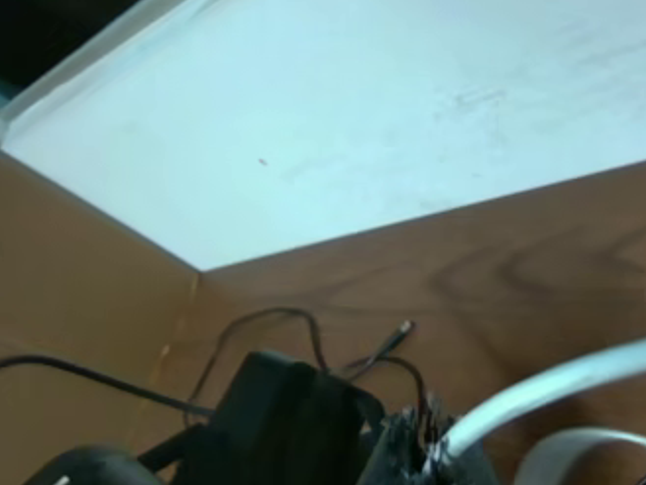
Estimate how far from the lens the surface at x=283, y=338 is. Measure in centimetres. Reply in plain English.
The surface at x=283, y=338 is at a depth of 85.9 centimetres.
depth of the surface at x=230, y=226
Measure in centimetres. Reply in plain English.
From where the picture was taken, the surface at x=230, y=226 is about 95.9 centimetres away.
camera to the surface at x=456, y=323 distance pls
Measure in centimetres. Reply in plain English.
The surface at x=456, y=323 lies at roughly 66.0 centimetres from the camera.
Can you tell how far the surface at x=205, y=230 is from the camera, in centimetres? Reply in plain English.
In this image, the depth of the surface at x=205, y=230 is roughly 99.3 centimetres.
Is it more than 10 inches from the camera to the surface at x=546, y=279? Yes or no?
Yes.
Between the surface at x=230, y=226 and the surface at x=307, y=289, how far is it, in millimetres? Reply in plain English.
In the real scene, the surface at x=307, y=289 and the surface at x=230, y=226 are separated by 164 millimetres, point to point.
